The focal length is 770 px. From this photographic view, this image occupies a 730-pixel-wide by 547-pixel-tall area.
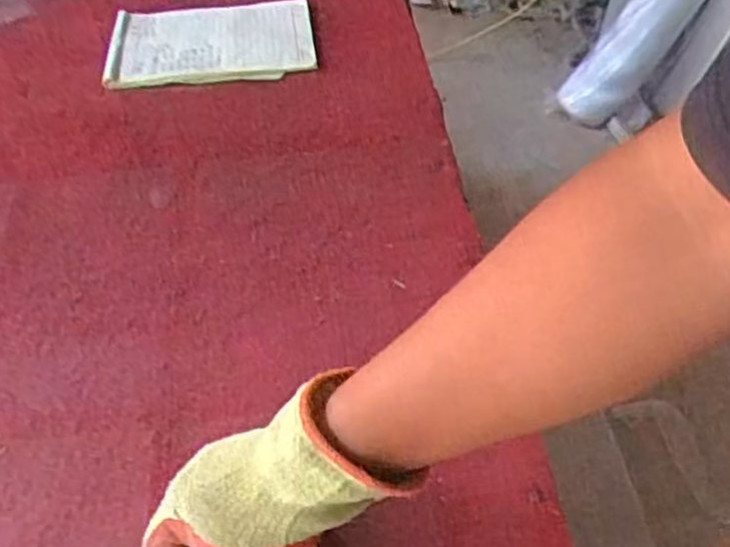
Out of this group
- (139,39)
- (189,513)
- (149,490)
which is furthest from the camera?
(139,39)

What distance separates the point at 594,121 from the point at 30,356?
208.4 cm

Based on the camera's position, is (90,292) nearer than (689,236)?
No

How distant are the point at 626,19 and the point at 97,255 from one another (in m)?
2.005

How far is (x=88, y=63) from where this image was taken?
1032 mm

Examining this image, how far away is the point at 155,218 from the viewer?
0.793 m

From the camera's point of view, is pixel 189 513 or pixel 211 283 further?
pixel 211 283

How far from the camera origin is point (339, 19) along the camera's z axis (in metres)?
1.103

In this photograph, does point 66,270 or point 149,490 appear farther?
point 66,270

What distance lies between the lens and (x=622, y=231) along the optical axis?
344mm

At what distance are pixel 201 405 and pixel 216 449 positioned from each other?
150 mm

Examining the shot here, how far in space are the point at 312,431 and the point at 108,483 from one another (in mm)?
244

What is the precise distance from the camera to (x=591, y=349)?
0.366 meters

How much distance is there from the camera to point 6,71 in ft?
3.505

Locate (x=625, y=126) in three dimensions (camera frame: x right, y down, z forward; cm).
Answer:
(82.2, -46.4, 242.6)

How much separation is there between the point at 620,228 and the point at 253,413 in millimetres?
368

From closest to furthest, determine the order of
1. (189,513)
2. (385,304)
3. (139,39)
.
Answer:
(189,513) → (385,304) → (139,39)

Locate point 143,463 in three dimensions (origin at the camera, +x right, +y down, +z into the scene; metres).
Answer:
(-0.169, 0.145, 0.589)

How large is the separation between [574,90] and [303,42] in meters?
1.547

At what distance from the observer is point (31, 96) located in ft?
3.287

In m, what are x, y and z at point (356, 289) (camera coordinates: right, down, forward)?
(-0.008, 0.014, 0.713)

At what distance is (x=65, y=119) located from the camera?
0.941 m

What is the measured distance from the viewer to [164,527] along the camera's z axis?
1.563 feet
